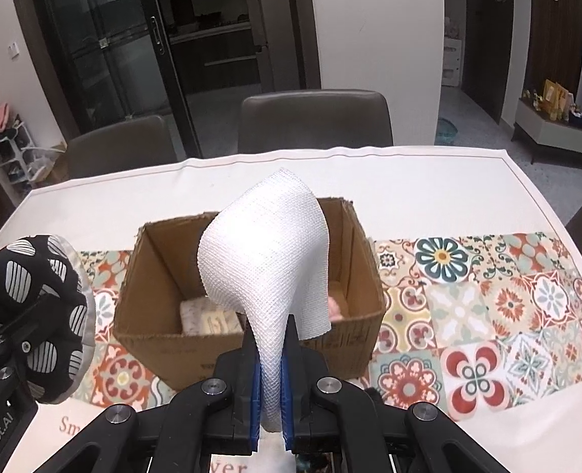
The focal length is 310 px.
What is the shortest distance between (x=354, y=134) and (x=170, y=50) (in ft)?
3.943

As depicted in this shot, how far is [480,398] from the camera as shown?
291 mm

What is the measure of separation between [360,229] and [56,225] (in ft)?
2.401

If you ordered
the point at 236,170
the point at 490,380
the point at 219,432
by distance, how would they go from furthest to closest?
the point at 236,170, the point at 490,380, the point at 219,432

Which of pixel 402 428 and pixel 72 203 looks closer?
pixel 402 428

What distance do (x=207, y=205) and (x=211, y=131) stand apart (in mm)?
2152

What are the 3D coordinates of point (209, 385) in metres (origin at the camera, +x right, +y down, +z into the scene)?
(-0.021, 0.039, 0.074)

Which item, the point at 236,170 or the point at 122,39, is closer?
the point at 236,170

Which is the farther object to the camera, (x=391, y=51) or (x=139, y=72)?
(x=139, y=72)

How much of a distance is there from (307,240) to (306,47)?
1.392 metres

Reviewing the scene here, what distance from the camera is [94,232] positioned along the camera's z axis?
1.909 ft

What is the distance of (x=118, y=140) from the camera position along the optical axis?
29.08 inches

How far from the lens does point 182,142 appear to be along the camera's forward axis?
167.1cm

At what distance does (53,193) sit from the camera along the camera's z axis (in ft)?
2.455

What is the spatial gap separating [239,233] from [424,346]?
337 mm

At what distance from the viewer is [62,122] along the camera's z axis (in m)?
1.474

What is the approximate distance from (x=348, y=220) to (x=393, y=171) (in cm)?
36.2

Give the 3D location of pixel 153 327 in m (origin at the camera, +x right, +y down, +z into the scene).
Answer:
(-0.152, 0.101, 0.314)

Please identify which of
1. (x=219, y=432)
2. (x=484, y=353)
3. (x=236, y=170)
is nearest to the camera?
(x=219, y=432)

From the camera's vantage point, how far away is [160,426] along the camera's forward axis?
6.2cm

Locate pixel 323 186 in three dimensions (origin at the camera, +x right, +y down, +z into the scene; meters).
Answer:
(0.064, -0.098, 0.607)

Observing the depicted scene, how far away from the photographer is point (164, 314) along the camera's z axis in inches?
13.74

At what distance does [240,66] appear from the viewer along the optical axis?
308.5 centimetres
